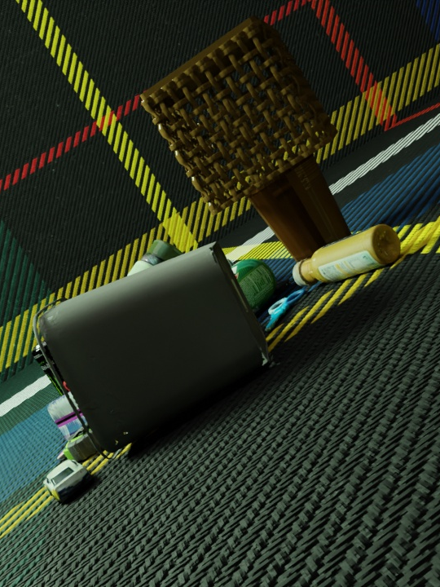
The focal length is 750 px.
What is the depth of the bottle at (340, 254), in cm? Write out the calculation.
Opposite edges: (293, 276), (399, 239)
True size ≈ 15.7 cm
Size in pixels = √((399 - 293)² + (276 - 239)²) = 112 px
Depth = focal length × true size / size in pixels = 750 × 15.7 / 112 = 105.1 cm
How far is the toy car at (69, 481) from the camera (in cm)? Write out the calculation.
Opposite edges: (50, 495), (83, 465)
True size ≈ 5.2 cm
Size in pixels = √((83 - 50)² + (495 - 465)²) = 45 px
Depth = focal length × true size / size in pixels = 750 × 5.2 / 45 = 86.7 cm
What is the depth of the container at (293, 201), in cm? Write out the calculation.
Opposite edges: (280, 175), (320, 248)
True size ≈ 13.8 cm
Size in pixels = √((320 - 280)² + (248 - 175)²) = 83 px
Depth = focal length × true size / size in pixels = 750 × 13.8 / 83 = 124.7 cm
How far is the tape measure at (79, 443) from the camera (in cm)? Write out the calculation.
Opposite edges: (59, 457), (94, 440)
True size ≈ 5.3 cm
Size in pixels = √((94 - 59)² + (457 - 440)²) = 39 px
Depth = focal length × true size / size in pixels = 750 × 5.3 / 39 = 101.9 cm
